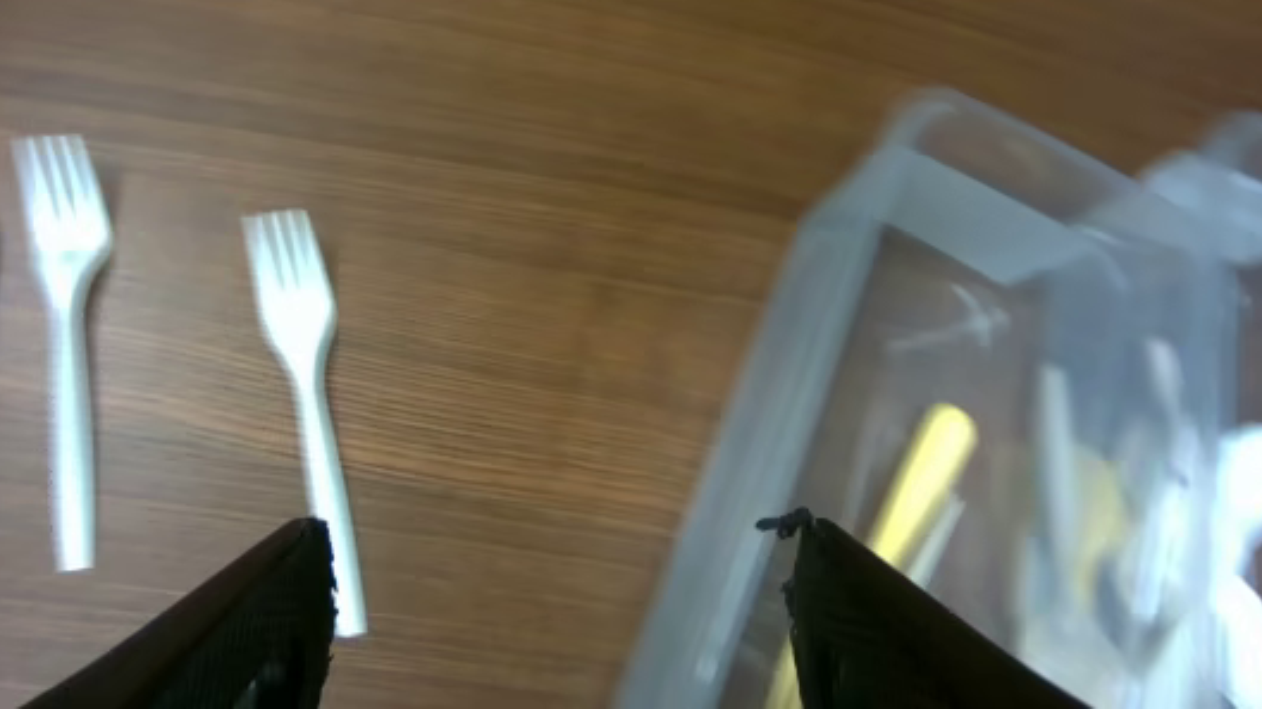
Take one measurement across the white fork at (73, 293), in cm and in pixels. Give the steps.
Actual span ≈ 15.5 cm
Opposite edges: (57, 137), (95, 508)
Apparent span = √((95 - 57)² + (508 - 137)²) = 373 px
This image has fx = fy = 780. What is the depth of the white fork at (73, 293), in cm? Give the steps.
Depth = focal length × actual span / apparent span = 780 × 15.5 / 373 = 32.4 cm
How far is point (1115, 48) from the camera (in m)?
0.436
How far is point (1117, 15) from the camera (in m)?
0.443
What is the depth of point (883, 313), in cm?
36.9
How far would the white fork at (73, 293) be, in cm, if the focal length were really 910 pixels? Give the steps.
Depth = focal length × actual span / apparent span = 910 × 15.5 / 373 = 37.8 cm
